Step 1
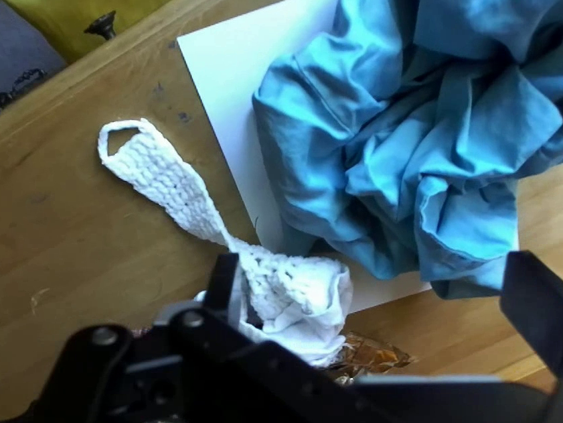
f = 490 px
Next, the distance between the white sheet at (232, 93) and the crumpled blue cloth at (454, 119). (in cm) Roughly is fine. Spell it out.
fifteen centimetres
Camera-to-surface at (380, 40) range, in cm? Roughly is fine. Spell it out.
twenty-eight centimetres
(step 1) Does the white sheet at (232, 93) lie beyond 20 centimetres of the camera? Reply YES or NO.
YES
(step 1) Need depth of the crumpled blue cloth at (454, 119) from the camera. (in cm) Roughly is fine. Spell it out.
thirty centimetres
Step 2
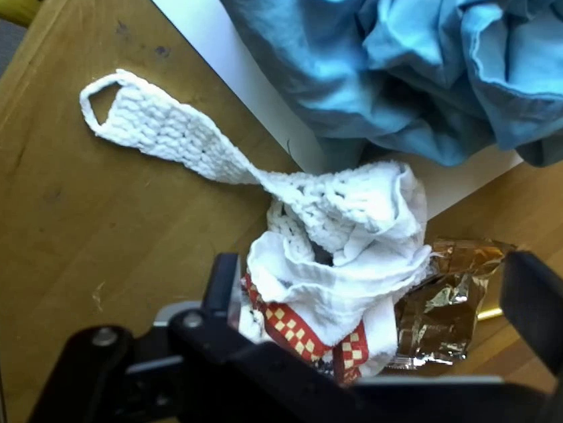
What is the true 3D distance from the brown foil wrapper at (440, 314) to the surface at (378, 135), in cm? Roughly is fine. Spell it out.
twenty-three centimetres
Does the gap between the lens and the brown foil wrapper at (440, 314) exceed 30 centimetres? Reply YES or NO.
YES
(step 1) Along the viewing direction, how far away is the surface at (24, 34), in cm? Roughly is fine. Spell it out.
one hundred five centimetres
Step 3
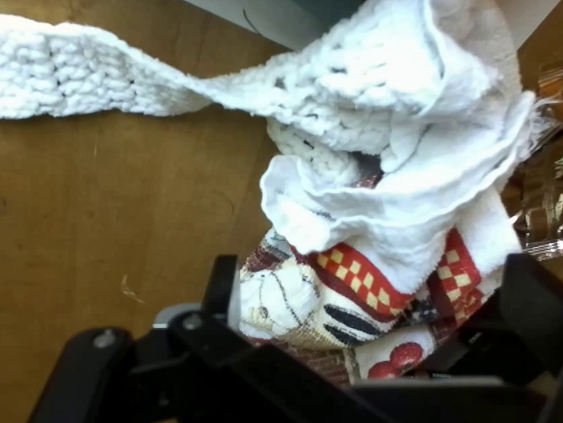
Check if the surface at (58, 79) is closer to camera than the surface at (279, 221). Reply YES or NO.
YES
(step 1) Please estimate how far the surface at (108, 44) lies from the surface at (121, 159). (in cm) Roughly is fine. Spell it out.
eight centimetres
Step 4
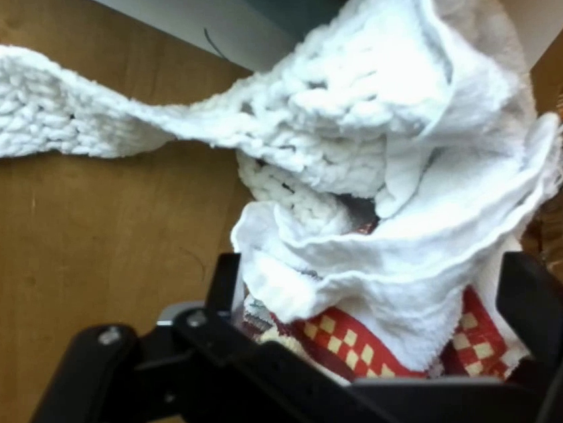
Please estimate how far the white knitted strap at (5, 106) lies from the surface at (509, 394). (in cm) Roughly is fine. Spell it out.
eighteen centimetres
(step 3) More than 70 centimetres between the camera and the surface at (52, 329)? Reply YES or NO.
NO
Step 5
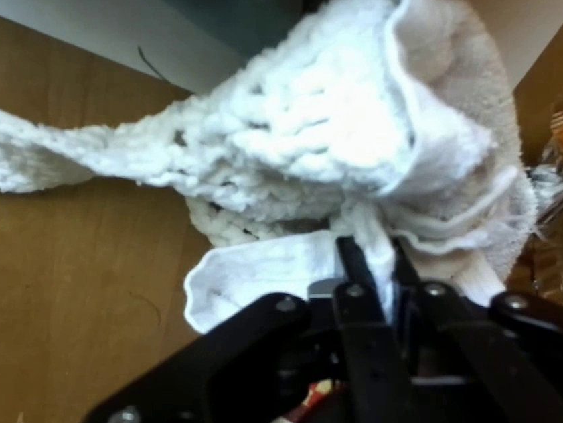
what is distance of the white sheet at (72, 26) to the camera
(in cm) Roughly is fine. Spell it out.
fourteen centimetres
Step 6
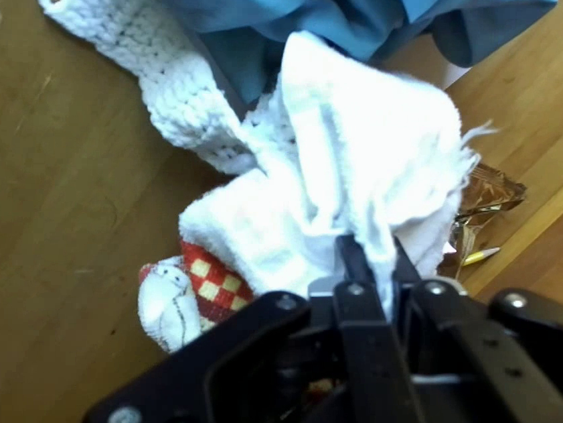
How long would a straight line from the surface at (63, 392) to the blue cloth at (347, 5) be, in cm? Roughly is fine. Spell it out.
thirty-eight centimetres
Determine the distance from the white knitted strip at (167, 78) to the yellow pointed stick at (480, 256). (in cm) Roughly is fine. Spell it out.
twenty-nine centimetres
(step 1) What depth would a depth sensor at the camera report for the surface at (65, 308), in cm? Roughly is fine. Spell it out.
forty-three centimetres
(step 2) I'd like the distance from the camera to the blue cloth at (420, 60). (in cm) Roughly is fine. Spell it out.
twenty-three centimetres
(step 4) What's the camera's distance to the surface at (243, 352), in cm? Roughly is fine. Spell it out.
ten centimetres
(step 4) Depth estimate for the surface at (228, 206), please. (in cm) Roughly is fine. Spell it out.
twenty-three centimetres
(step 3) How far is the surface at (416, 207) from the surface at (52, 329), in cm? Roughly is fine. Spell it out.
twenty-eight centimetres
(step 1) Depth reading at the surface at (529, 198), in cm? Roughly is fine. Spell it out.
forty-two centimetres
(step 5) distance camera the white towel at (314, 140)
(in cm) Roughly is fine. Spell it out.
eleven centimetres
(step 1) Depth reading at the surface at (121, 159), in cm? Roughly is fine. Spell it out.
thirty-six centimetres
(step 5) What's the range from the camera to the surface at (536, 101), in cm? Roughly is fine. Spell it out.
nineteen centimetres
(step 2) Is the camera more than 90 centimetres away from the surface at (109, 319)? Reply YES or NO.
NO
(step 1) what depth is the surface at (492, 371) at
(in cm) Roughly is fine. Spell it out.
fifty-two centimetres
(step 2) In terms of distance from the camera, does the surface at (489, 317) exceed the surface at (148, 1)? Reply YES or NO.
YES
